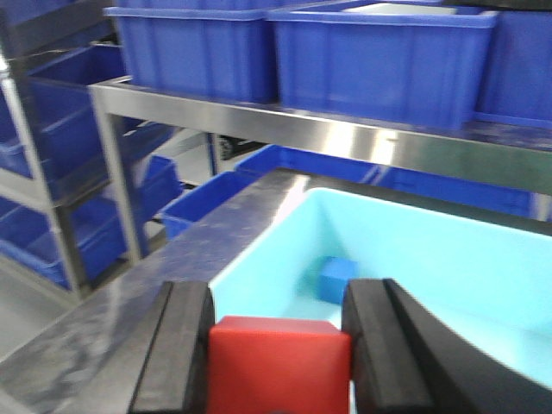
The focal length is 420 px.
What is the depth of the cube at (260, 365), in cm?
9.5
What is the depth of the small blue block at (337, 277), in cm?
42.9
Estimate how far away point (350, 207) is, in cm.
45.2
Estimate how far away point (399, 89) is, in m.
0.672
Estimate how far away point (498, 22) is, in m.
0.666
